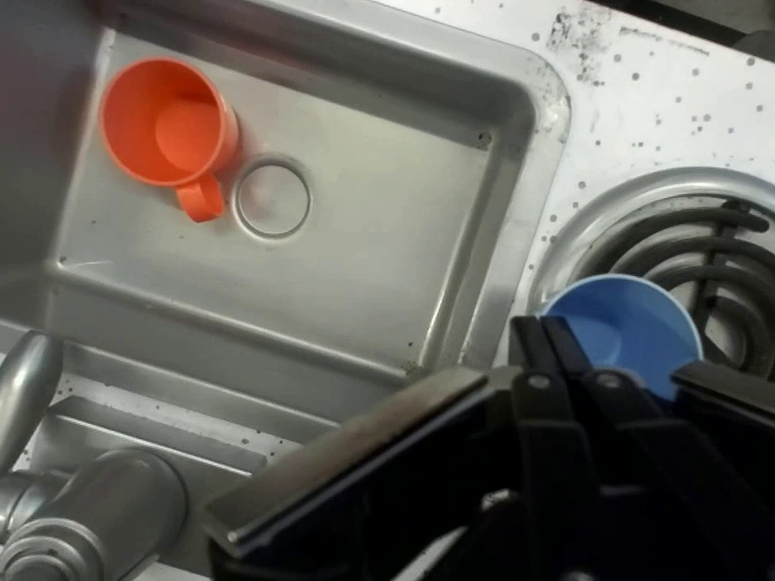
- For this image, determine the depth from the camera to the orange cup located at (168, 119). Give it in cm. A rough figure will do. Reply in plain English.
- Its depth is about 31 cm.
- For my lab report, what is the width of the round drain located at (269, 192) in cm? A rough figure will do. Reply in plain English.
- I'd say 4 cm.
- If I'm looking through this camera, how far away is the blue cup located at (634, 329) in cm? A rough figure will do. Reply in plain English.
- Around 21 cm.
